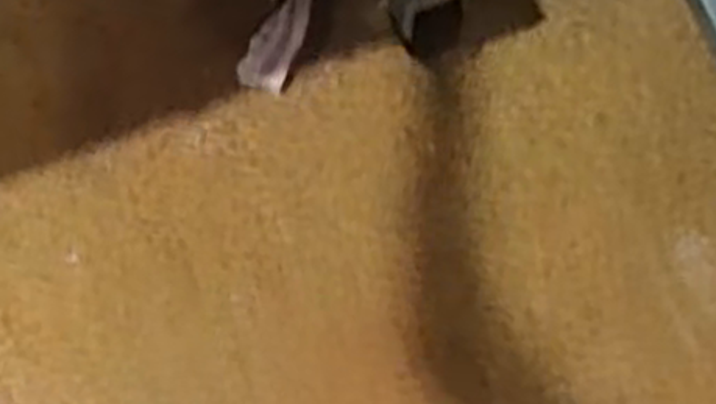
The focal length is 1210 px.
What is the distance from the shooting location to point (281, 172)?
131.1 centimetres

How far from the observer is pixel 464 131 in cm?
132.5

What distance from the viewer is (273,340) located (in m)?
1.277

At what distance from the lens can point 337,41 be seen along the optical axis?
54.80 inches

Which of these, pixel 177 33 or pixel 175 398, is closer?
pixel 175 398

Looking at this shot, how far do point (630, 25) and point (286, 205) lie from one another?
0.431m

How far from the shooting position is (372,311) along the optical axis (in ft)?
4.216

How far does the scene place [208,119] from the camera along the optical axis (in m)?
1.320

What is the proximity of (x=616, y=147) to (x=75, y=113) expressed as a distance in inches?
23.98

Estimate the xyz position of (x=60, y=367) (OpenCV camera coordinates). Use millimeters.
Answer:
(-317, 176, 1271)

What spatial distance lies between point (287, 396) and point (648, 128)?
19.12 inches

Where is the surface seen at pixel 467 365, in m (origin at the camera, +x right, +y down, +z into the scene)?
(0.111, 0.168, 1.272)

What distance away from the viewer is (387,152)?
4.343ft

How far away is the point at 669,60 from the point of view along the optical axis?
1352mm

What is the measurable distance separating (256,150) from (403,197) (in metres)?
0.167

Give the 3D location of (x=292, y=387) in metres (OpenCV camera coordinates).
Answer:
(-0.069, 0.193, 1.270)

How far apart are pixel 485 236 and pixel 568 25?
0.257 m

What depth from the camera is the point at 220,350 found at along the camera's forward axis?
4.176 feet

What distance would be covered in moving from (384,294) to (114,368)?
11.68 inches
